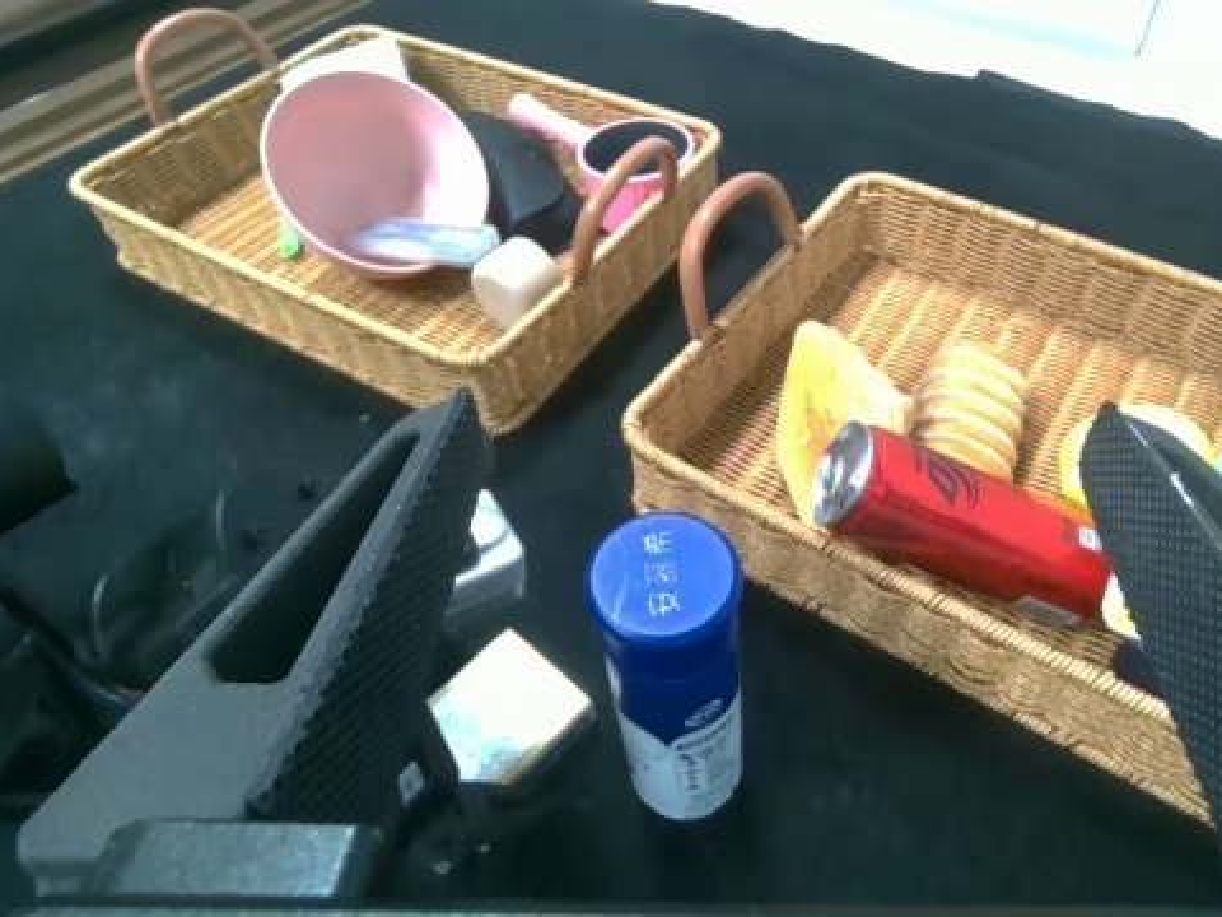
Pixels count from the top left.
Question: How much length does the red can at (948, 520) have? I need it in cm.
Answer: 14.9 centimeters

